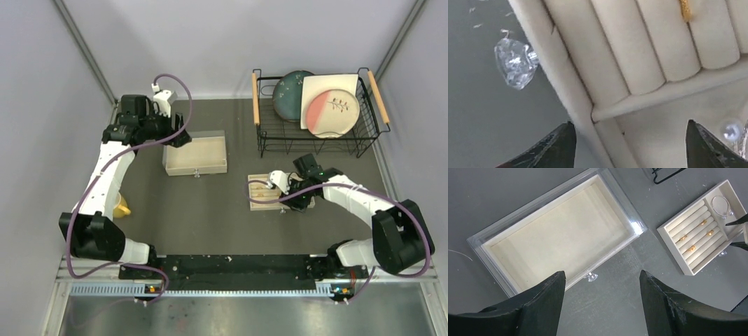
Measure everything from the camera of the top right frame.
From the fingertips, how far forward (along the gripper axis) is the small pearl bead at (731, 131) in cm? Number only. 0.7
camera to the similar knob at (515, 60) distance pls
[cm] Number only. 13.9
is the small pearl bead at (731, 131) left of the jaws
Yes or no? no
I'm aiming for the similar knob at (515, 60): left or right from here? left
